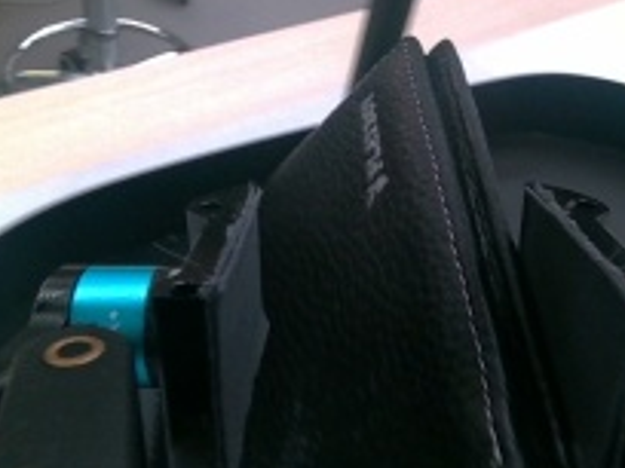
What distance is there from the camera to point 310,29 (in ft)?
1.114

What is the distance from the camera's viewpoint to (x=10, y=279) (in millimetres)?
166

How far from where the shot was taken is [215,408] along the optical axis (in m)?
0.083

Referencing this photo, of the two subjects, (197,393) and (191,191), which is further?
(191,191)

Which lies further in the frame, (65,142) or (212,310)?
(65,142)

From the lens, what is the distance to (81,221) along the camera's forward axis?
177mm

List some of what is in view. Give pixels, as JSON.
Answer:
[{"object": "black leather wallet", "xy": [390, 328]}]

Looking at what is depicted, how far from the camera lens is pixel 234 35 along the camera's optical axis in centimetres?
149.3

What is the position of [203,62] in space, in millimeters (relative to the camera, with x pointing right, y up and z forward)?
(-50, 79, 308)

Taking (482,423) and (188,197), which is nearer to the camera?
(482,423)

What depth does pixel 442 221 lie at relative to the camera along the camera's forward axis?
0.113 m

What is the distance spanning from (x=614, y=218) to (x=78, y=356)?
227mm

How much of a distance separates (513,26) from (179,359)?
0.341 m

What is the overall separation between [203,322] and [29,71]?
1.281m

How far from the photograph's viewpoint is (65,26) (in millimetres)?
1164

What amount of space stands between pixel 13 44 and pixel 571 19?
48.25 inches

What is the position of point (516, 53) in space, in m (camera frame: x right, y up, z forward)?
(0.101, 0.089, 0.325)

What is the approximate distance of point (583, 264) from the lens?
9.1cm
